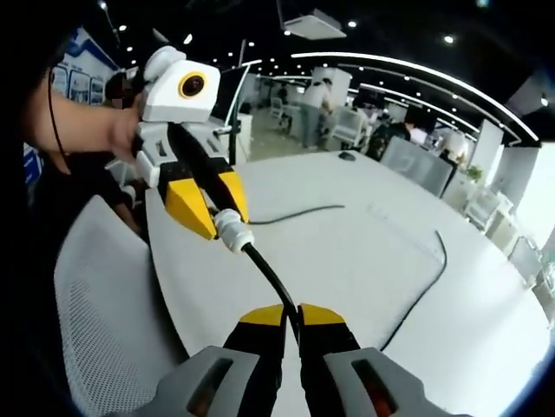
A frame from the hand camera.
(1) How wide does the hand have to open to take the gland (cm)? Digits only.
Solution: 1.7
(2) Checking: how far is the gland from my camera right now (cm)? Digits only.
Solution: 10.7
